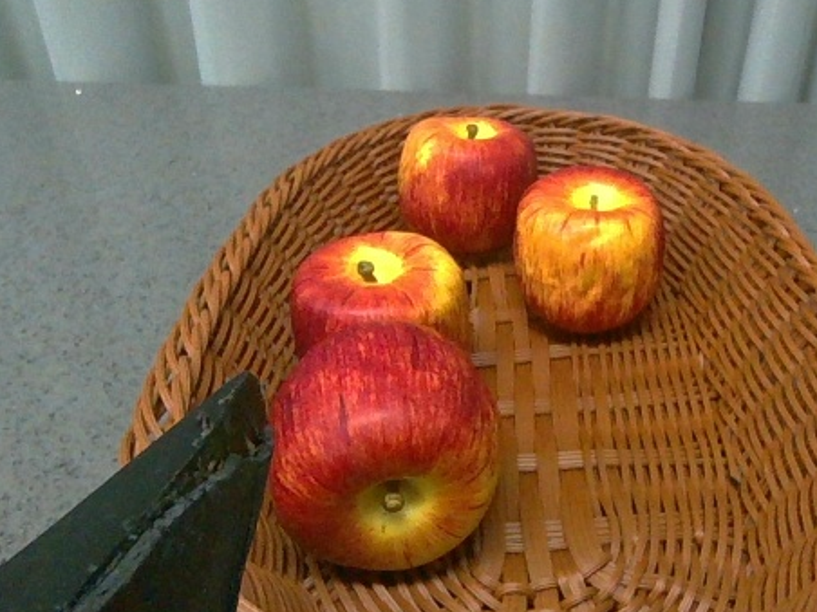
- range to the brown wicker basket at (761, 311) from gripper tips: 21.6 cm
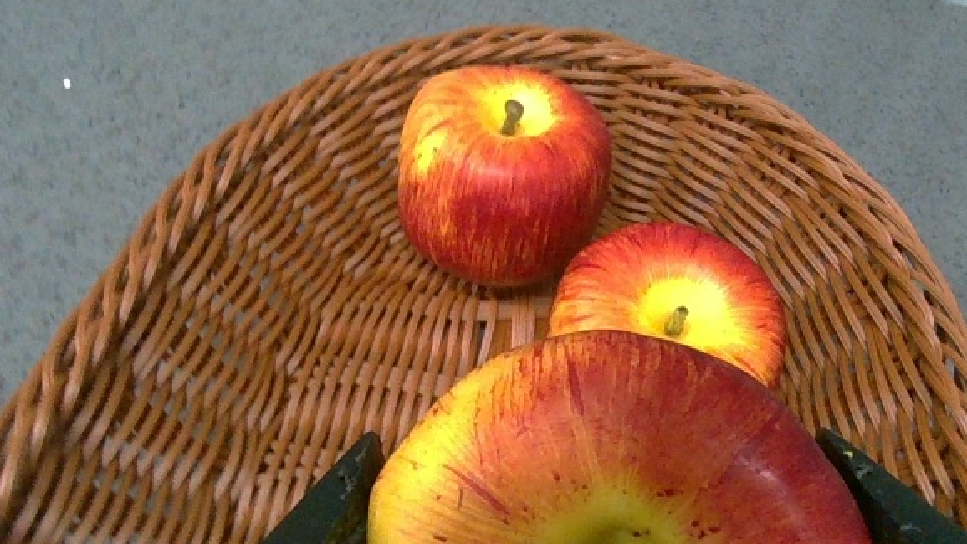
- range to the red apple at (609, 442) from gripper tips: 2.6 cm
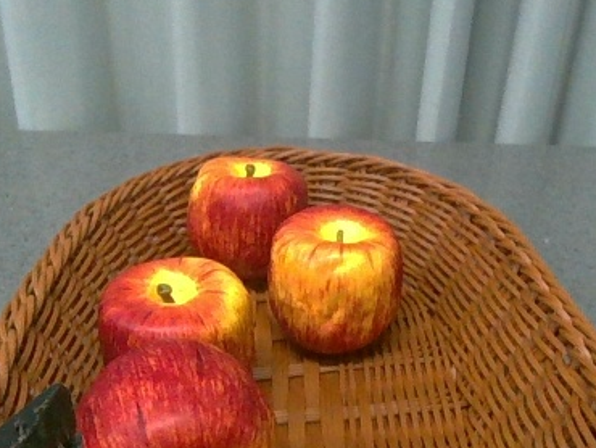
- range to the basket at (469, 442) from gripper tips: 20.0 cm
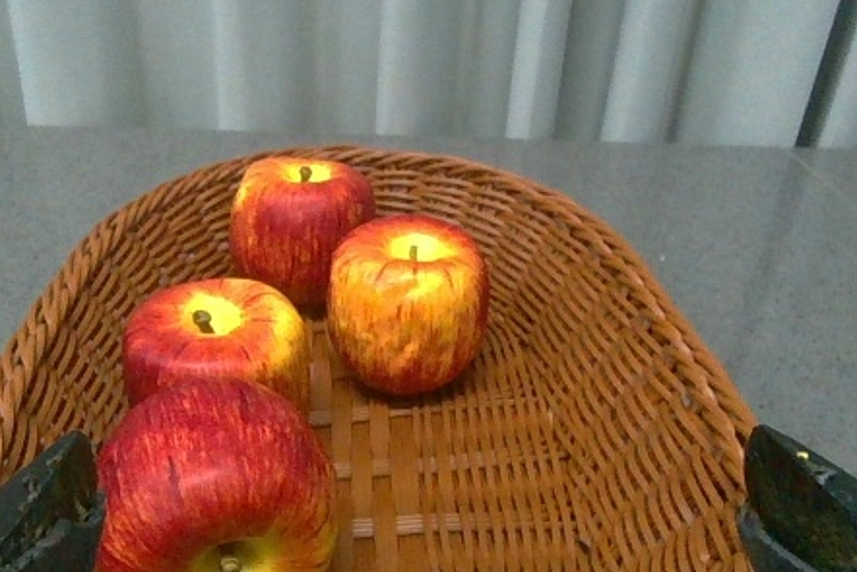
- range to the basket at (629, 382) from gripper tips: 20.5 cm
